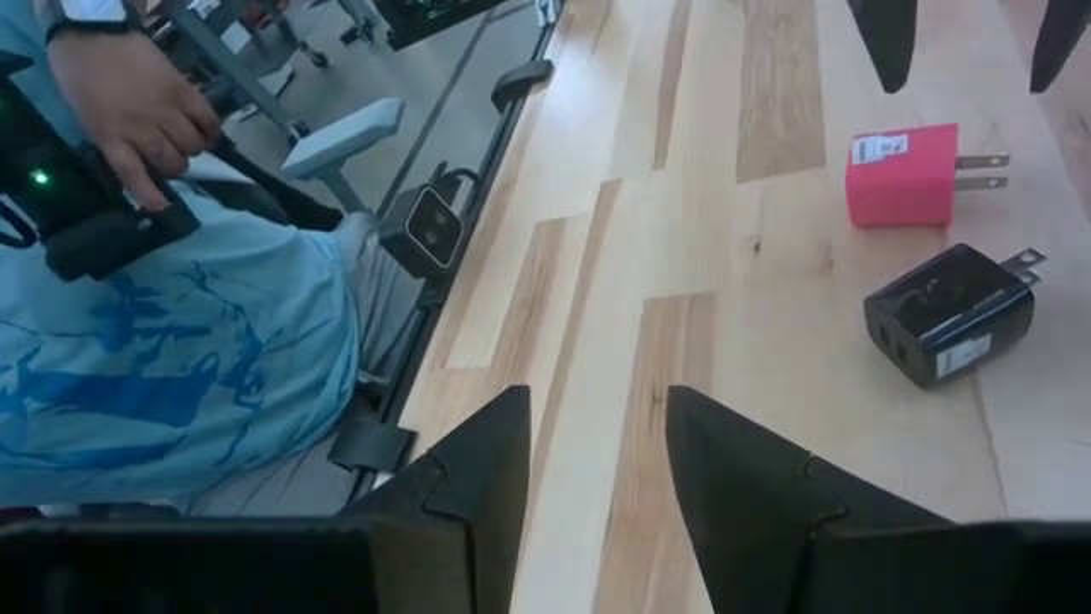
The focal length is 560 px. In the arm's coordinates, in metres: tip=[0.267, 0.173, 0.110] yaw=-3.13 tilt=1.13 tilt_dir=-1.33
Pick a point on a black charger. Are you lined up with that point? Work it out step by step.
Black charger: pixel (948, 316)
Going straight down, the gripper lands at: (736, 578)
Gap right in the image ≈ 0.091 m
Gap up in the image ≈ 0.061 m
Image right, in the arm's axes = (cos(yaw), sin(yaw)) = (cos(-3.13), sin(-3.13)) = (-1.000, -0.012)
Image up, in the arm's axes = (-sin(yaw), cos(yaw)) = (0.012, -1.000)
Move = gap right · image right + gap up · image up = 0.091 · (-1.000, -0.012) + 0.061 · (0.012, -1.000) = (-0.090, -0.062) m
Target = tip + move = (0.267, 0.173) + (-0.090, -0.062) = (0.177, 0.111) m
Length of the move = √((-0.090)² + (-0.062)²) = 0.109 m
Lined up (within 0.02 m)? 0.109 ≥ 0.02, so no
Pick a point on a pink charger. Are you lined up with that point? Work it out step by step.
Pink charger: pixel (904, 185)
Going straight down, the gripper lands at: (736, 578)
Gap right in the image ≈ 0.104 m
Gap up in the image ≈ 0.130 m
Image right, in the arm's axes = (cos(yaw), sin(yaw)) = (cos(-3.13), sin(-3.13)) = (-1.000, -0.012)
Image up, in the arm's axes = (-sin(yaw), cos(yaw)) = (0.012, -1.000)
Move = gap right · image right + gap up · image up = 0.104 · (-1.000, -0.012) + 0.130 · (0.012, -1.000) = (-0.102, -0.131) m
Target = tip + move = (0.267, 0.173) + (-0.102, -0.131) = (0.165, 0.042) m
Length of the move = √((-0.102)² + (-0.131)²) = 0.166 m
Lined up (within 0.02 m)? 0.166 ≥ 0.02, so no
